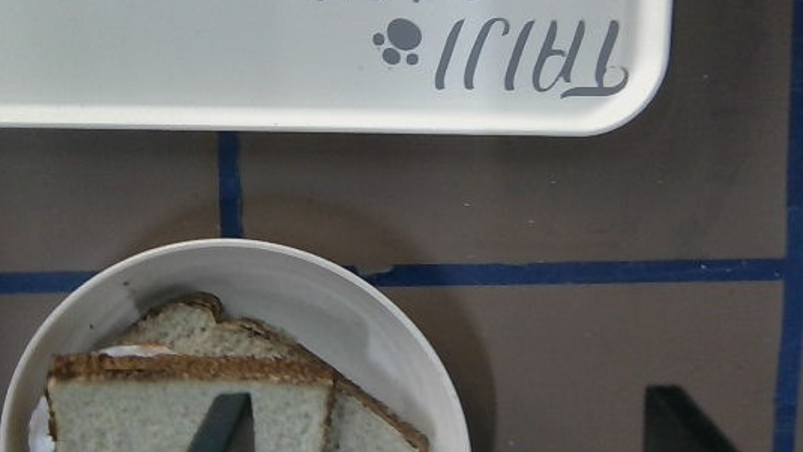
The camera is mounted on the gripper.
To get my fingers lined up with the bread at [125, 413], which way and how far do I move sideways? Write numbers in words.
Left: twelve centimetres

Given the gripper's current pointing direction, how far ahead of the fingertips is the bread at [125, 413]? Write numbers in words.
Eleven centimetres

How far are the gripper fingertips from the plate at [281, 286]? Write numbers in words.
Fifteen centimetres

